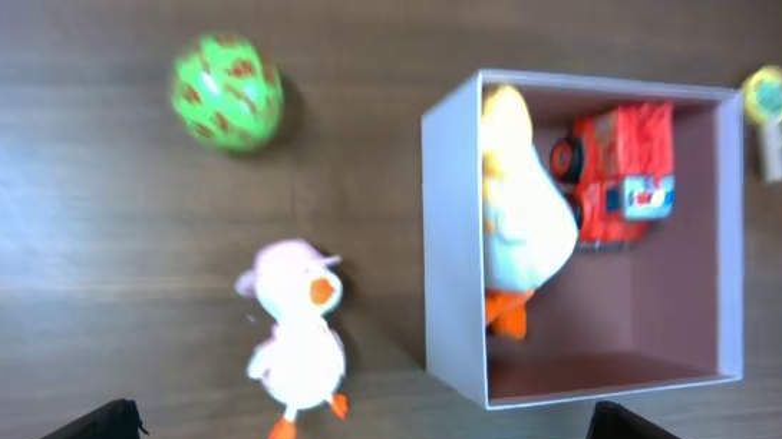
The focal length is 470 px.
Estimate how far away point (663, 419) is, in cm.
40.3
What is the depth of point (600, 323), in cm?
38.7
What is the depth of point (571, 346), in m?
0.380
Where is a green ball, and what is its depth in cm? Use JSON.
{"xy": [225, 98], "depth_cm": 25.6}
